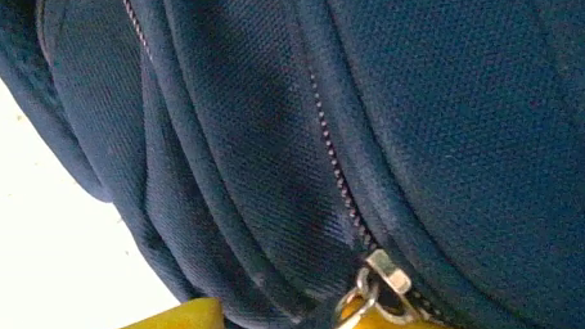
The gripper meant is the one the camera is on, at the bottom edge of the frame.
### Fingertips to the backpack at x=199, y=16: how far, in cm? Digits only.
5.8

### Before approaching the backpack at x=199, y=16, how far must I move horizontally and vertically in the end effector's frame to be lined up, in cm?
left by 1.4 and up by 5.2

